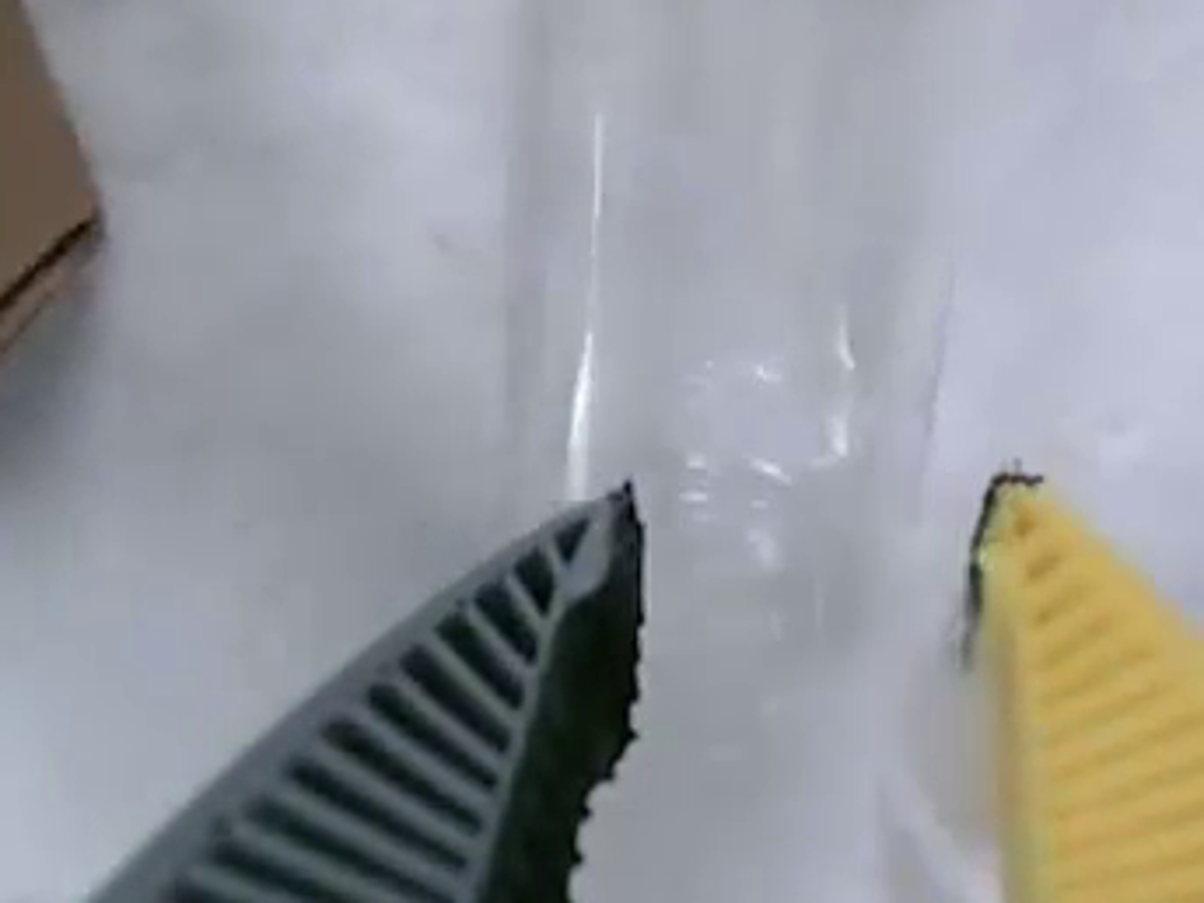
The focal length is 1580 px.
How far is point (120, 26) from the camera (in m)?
0.175
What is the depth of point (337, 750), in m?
0.099
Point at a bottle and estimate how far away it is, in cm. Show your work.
Pixel: (729, 313)
Edge pixels: (518, 78), (941, 88)
Apparent size = sqrt((941 - 518)^2 + (88 - 78)^2) = 423 px
Real size ≈ 4.6 cm
Distance from the camera = focal length * real size / apparent size = 1580 * 4.6 / 423 = 17.2 cm
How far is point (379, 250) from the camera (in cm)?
18.4
